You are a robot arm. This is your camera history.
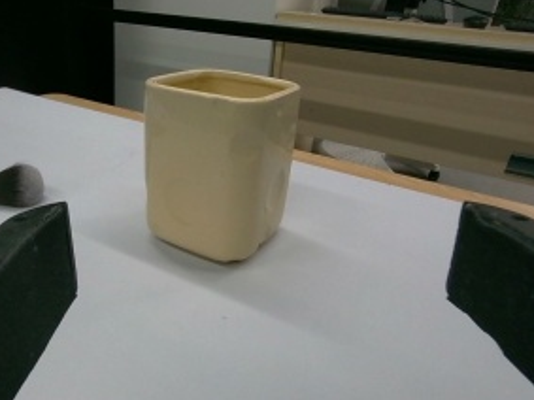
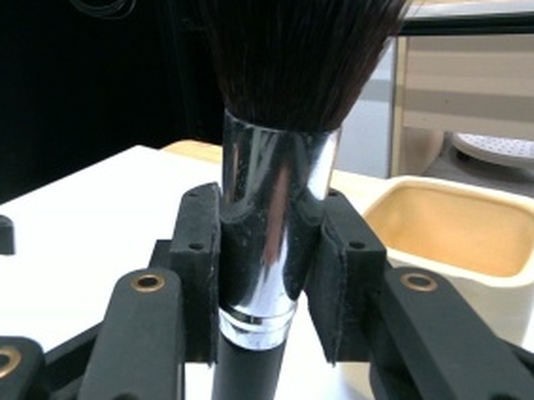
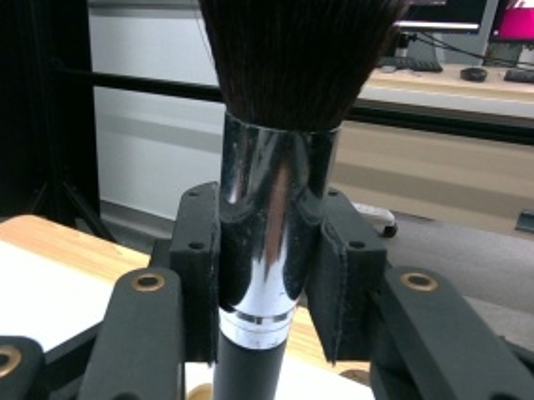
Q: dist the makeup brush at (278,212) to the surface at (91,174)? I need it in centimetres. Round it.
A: 165 centimeters
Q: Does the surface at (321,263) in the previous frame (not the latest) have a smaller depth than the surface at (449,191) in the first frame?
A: Yes
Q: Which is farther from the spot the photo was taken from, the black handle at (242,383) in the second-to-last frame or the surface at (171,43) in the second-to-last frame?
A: The surface at (171,43) in the second-to-last frame
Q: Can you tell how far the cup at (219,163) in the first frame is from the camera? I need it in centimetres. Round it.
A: 23 centimeters
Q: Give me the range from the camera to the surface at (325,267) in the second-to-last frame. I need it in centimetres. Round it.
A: 9 centimeters
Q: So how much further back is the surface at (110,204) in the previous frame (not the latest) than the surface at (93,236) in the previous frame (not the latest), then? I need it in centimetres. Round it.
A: 6 centimeters
